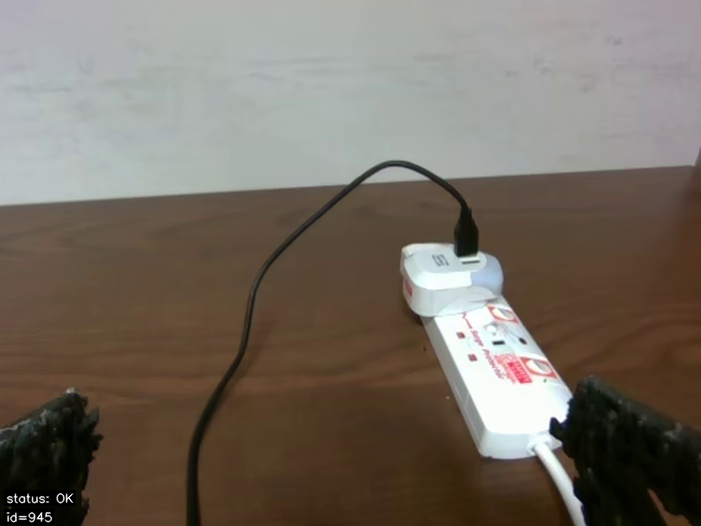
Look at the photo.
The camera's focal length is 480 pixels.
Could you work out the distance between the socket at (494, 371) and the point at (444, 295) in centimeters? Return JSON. {"answer_cm": 6.5}
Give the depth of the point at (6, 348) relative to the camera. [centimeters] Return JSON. {"answer_cm": 35.2}
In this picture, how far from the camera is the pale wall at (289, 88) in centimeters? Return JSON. {"answer_cm": 55.6}
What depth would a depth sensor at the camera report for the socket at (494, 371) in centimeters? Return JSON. {"answer_cm": 30.6}
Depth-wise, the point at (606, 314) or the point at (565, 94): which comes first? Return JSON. {"answer": "point at (606, 314)"}
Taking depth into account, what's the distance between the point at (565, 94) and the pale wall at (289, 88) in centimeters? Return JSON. {"answer_cm": 34.3}
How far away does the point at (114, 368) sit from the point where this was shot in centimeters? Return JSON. {"answer_cm": 33.8}
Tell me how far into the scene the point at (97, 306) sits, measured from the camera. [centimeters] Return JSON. {"answer_cm": 40.2}
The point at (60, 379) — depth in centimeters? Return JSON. {"answer_cm": 32.7}
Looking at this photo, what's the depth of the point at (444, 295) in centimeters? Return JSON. {"answer_cm": 34.6}
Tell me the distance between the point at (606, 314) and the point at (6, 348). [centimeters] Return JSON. {"answer_cm": 48.2}
